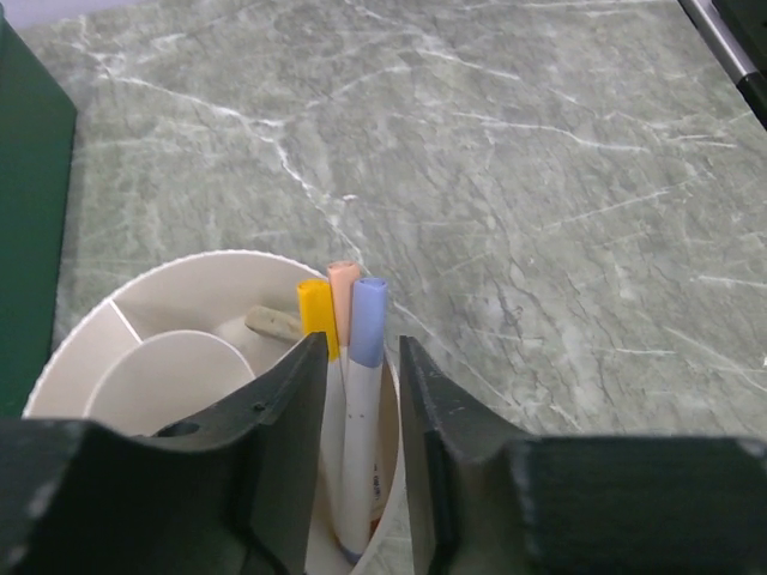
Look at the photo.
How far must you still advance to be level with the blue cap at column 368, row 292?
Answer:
0.018 metres
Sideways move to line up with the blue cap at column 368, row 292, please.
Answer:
right: 0.001 metres
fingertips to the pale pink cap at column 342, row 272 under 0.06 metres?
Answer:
yes
